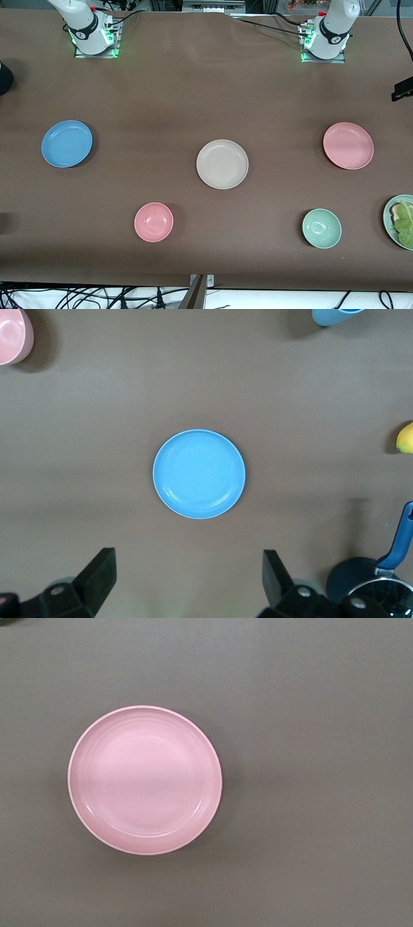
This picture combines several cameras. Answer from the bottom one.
The real-world width of the pink plate located at (146, 780) is close to 0.198 meters.
The distance from the camera to the pink plate located at (146, 780) is 0.567 meters.
